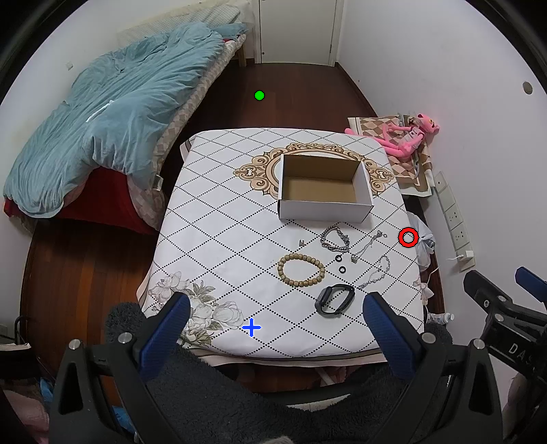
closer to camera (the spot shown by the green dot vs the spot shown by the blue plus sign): The spot shown by the blue plus sign.
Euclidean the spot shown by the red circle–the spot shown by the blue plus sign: 38.8 centimetres.
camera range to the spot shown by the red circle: 41.3 centimetres.
